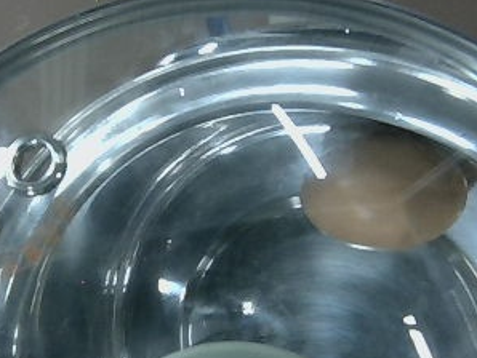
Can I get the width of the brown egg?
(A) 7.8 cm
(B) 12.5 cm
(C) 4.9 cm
(C) 4.9 cm

